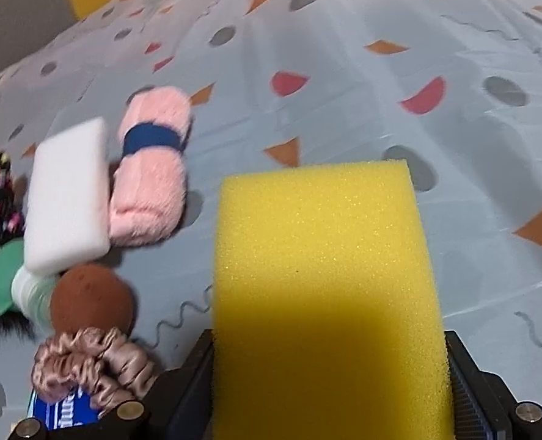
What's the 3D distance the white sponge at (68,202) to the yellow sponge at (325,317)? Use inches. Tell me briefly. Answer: approx 6.7 inches
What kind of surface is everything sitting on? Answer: Grey cloth with scattered colored shapes
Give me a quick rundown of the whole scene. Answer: A large yellow block fills the near part of the view, right by the gripper. To its left is a cluster of small items, including a white block, a rolled pink item with a dark band, a round brown piece and a shiny brownish scrunched item. The right side is mostly clear.
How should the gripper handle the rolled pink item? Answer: Gently, around its middle band
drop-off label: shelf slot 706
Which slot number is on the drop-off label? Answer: The drop-off label says slot 706.
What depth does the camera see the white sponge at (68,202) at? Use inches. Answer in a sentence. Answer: It's 7.7 inches away.
